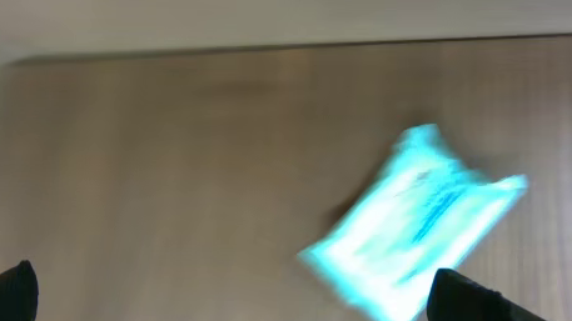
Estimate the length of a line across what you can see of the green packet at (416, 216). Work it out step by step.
Real size ≈ 13.1 cm
Edge pixels: (345, 301), (462, 163)
Apparent size = √((462 − 345)² + (301 − 163)²) = 181 px
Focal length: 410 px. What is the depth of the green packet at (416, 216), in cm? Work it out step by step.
Depth = focal length × real size ÷ apparent size = 410 × 13.1 ÷ 181 = 29.7 cm
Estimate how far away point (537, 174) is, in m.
0.270
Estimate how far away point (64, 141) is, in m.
0.448
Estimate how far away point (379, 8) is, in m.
0.291
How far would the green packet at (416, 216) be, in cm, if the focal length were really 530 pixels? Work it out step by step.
Depth = focal length × real size ÷ apparent size = 530 × 13.1 ÷ 181 = 38.4 cm
